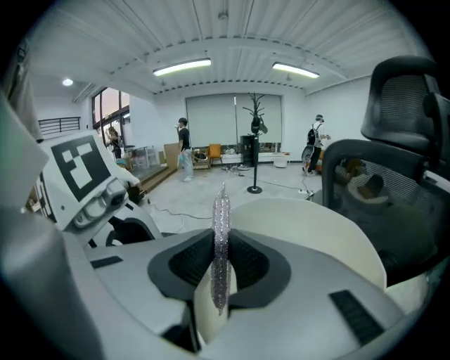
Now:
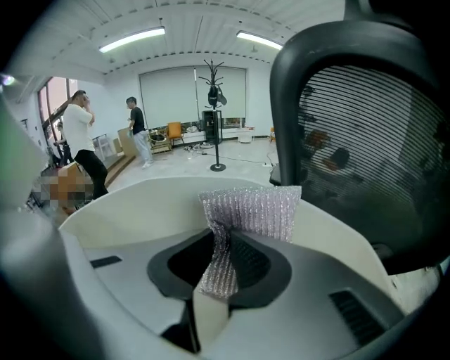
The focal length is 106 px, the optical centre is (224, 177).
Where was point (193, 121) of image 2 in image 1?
[231, 144]
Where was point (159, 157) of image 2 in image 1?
[200, 173]
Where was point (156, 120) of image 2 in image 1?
[199, 140]
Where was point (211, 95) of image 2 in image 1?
[254, 124]
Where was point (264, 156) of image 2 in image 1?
[299, 182]
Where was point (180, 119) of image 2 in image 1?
[220, 142]
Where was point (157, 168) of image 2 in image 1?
[197, 183]
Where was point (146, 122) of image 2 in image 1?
[190, 141]
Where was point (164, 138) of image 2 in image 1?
[205, 157]
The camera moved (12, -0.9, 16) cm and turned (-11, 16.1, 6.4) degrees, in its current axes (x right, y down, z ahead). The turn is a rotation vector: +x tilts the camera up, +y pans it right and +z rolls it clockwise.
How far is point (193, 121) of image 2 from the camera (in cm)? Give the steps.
Same point in image 1: (231, 144)
Lens distortion: too large to triangulate
Depth by eye ≈ 319.8 cm
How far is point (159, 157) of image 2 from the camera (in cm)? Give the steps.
Same point in image 1: (200, 173)
Lens distortion: too large to triangulate
Depth by eye ≈ 259.0 cm
